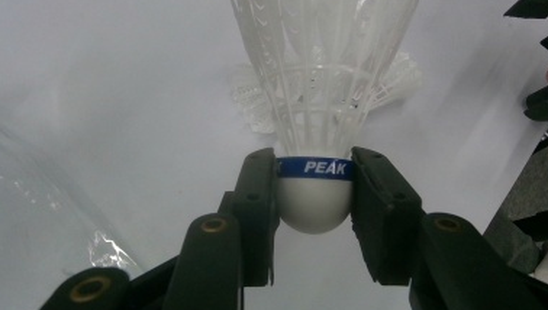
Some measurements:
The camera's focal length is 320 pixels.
1. How far does the spot at pixel 532,58 lie from the point of view of this shot (centimeters)? Tell me briefly.
Along the camera's viewing axis, the spot at pixel 532,58 is 37.2 cm out.
2. What's the length of the vector from the spot at pixel 345,223 to the spot at pixel 532,58 (centimeters)? Tell me briefly.
distance from the spot at pixel 345,223 to the spot at pixel 532,58 is roughly 32.1 cm
3. Can you tell how far the spot at pixel 196,116 is from the camera (centimeters)? Tell me briefly.
Relative to the camera, the spot at pixel 196,116 sits at a depth of 28.4 cm.
